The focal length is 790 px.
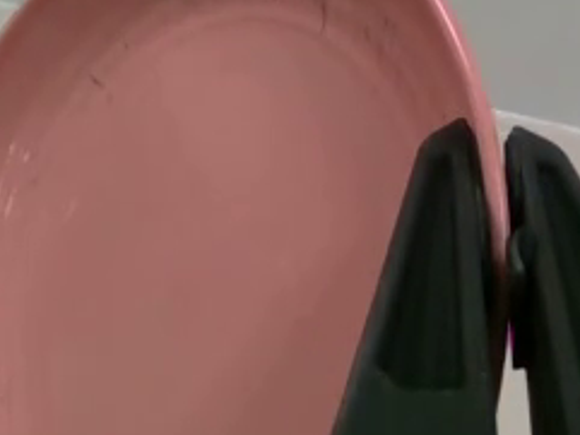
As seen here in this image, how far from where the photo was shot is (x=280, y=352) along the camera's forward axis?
158 mm

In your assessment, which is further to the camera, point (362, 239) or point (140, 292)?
point (140, 292)

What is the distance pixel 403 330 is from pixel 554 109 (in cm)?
68.4

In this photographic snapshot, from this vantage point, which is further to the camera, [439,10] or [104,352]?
[104,352]

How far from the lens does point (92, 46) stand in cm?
19.2

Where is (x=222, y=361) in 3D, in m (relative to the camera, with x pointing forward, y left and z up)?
(0.168, 0.013, -0.030)

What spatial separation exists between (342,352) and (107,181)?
7.8 centimetres

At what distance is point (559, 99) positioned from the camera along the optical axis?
2.321ft

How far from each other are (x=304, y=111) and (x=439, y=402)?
93 mm

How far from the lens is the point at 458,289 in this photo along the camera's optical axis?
0.087 m

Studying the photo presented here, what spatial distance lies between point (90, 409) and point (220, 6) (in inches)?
3.71

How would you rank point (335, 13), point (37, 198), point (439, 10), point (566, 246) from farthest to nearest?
point (37, 198), point (335, 13), point (439, 10), point (566, 246)

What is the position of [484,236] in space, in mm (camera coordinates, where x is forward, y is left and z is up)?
(100, -25, -3)

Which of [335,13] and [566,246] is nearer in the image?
[566,246]

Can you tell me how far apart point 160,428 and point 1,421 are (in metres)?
0.044

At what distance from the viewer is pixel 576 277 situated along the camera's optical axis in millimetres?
89

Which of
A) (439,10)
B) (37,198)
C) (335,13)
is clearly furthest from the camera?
(37,198)

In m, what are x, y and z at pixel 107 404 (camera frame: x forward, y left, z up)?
(0.185, 0.039, -0.041)

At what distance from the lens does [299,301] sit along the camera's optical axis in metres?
0.156

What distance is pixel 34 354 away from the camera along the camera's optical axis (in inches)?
7.77

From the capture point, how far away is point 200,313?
0.174 m

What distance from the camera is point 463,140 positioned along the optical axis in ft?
0.364
